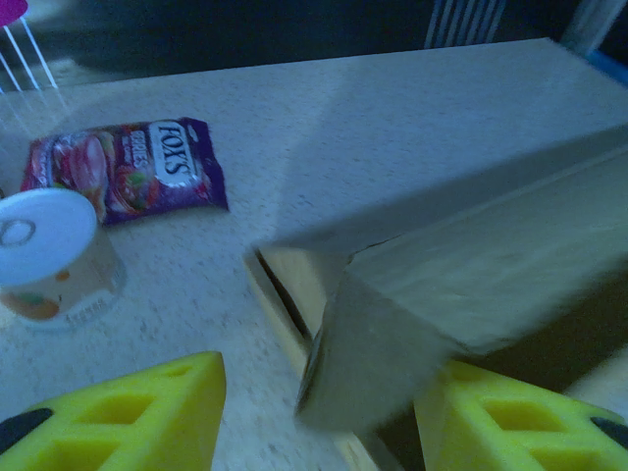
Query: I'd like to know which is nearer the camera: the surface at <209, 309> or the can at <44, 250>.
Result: can at <44, 250>
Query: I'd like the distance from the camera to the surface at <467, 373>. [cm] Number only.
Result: 7.8
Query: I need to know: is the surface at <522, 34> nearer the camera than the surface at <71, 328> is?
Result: no
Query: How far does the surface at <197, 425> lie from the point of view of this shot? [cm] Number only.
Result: 7.5
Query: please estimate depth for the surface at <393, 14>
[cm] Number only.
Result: 51.4
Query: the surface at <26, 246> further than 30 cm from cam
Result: no
